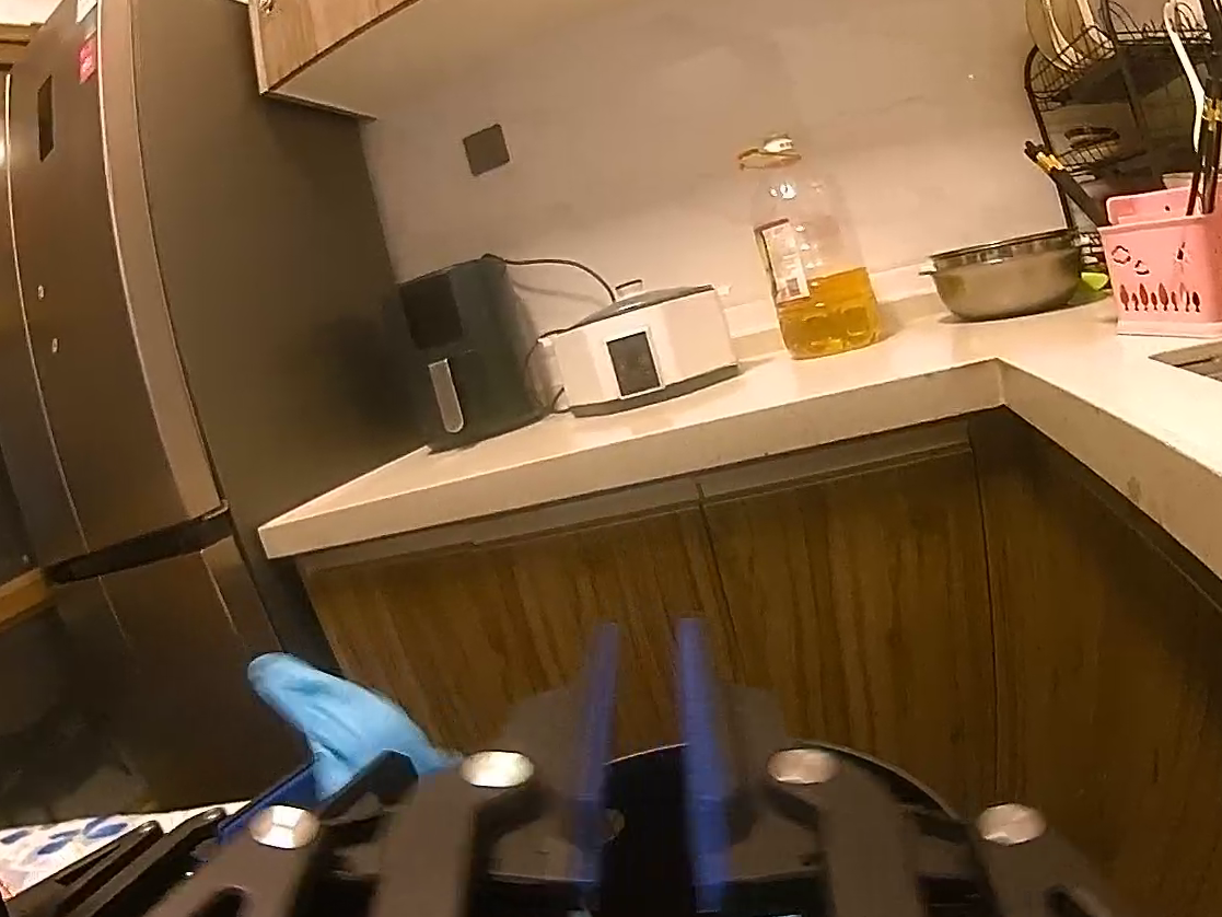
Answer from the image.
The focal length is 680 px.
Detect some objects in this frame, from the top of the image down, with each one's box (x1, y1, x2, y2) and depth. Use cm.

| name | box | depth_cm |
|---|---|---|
| plastic oil bottle | [737, 135, 882, 358] | 93.7 |
| stainless steel bowl | [927, 231, 1082, 320] | 82.3 |
| black air fryer | [400, 255, 546, 450] | 109.5 |
| white rice cooker | [548, 286, 738, 417] | 92.8 |

